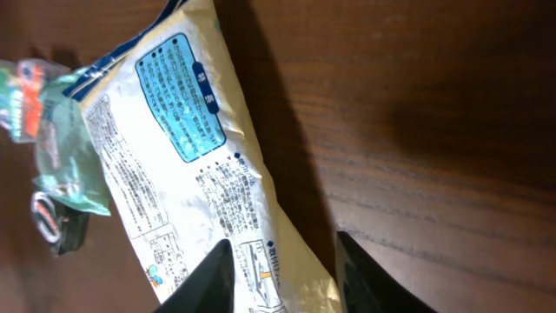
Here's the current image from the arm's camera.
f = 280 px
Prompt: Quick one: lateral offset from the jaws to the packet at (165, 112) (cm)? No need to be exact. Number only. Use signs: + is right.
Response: -6

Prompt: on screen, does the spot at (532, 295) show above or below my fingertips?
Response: below

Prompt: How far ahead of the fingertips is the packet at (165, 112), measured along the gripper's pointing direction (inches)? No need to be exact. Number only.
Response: 3

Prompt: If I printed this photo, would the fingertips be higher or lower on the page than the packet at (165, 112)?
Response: lower

